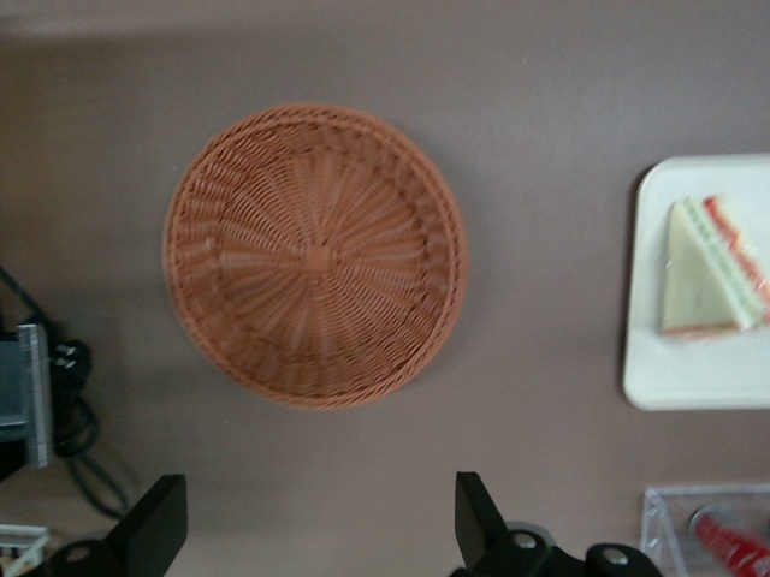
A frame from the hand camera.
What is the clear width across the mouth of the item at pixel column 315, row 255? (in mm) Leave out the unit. 273
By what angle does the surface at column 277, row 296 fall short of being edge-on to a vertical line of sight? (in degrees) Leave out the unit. 90
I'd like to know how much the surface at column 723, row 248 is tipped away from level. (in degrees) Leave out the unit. 52
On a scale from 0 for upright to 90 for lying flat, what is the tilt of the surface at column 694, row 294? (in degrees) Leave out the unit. 1
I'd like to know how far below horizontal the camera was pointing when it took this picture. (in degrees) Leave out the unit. 79
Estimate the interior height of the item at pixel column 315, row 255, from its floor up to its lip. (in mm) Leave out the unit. 45
